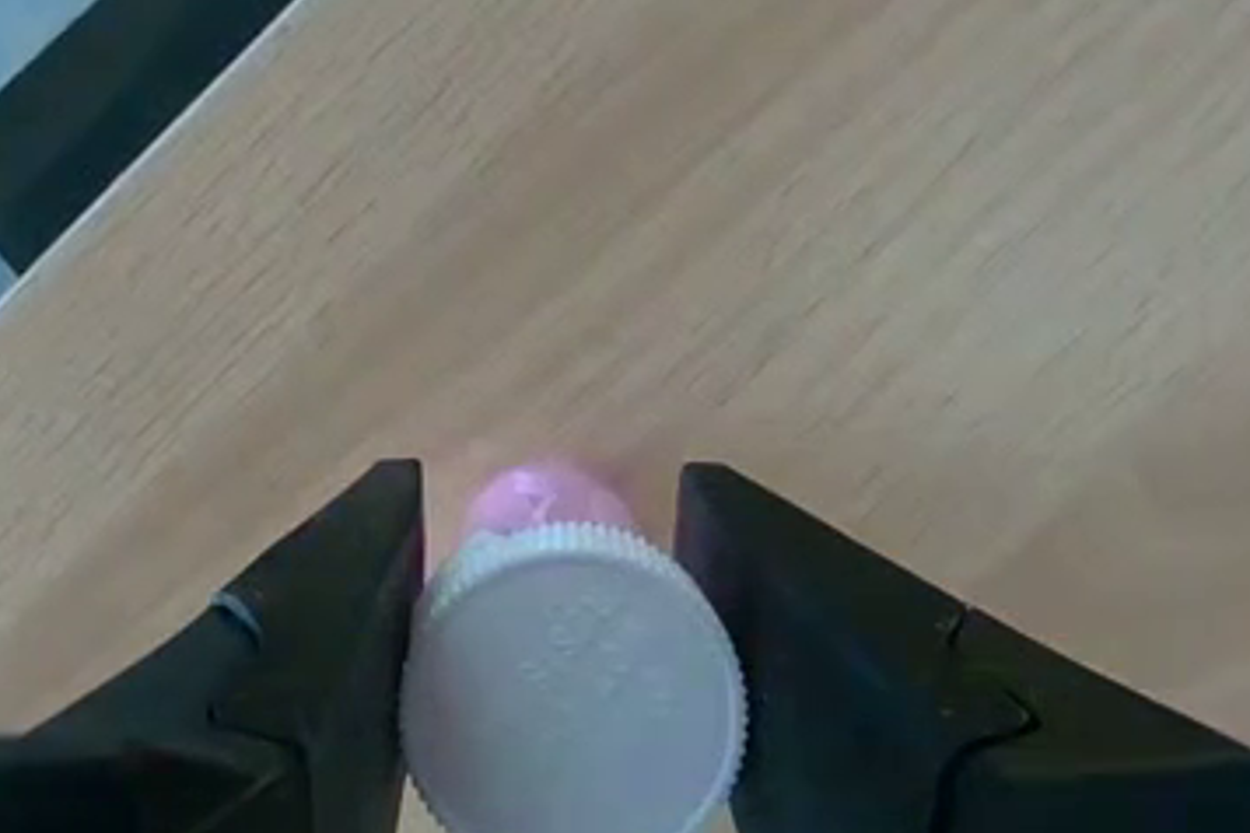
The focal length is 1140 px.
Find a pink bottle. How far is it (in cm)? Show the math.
Position in the image: (561, 680)
Endpoints: (438, 569), (698, 829)
Size in pixels = sqrt((698 - 438)**2 + (829 - 569)**2) = 368 px
Physical size ~ 2.7 cm
Distance = focal length * physical size / size in pixels = 1140 * 2.7 / 368 = 8.4 cm
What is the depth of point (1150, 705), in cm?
6.4
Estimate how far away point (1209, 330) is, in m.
0.142
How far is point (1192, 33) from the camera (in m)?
0.142
